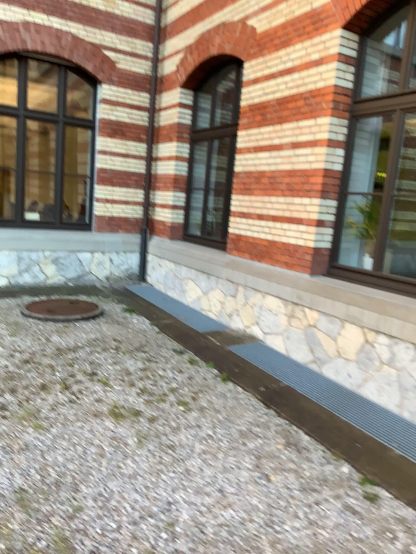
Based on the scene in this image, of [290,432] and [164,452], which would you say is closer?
[164,452]

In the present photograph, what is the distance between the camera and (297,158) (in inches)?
188

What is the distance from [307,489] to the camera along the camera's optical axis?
262 centimetres

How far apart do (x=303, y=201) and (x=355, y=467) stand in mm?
2707

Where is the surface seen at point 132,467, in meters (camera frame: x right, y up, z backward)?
(-0.44, -1.16, -2.67)

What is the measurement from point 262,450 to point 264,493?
1.48 ft

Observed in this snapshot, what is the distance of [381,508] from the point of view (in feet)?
8.20

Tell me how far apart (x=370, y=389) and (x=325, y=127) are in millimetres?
2503

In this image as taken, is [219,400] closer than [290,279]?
Yes

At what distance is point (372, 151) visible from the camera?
4.38 meters

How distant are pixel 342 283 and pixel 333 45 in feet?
7.46

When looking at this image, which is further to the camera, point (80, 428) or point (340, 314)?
point (340, 314)

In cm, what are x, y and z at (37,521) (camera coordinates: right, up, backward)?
(-82, -121, -219)

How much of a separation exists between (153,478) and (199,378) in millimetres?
1516

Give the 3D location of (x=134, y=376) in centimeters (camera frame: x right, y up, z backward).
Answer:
(-64, -93, -399)

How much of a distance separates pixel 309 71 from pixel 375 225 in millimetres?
1691

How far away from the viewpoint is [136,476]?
2598 mm

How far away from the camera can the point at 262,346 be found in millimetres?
4965

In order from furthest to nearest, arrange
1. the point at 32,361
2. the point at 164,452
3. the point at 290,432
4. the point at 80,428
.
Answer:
the point at 32,361
the point at 290,432
the point at 80,428
the point at 164,452

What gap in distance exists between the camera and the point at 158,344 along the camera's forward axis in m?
4.97

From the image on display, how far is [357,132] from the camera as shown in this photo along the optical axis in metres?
4.60

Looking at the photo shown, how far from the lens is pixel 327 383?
4.08 metres

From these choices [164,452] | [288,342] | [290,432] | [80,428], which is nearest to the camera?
[164,452]
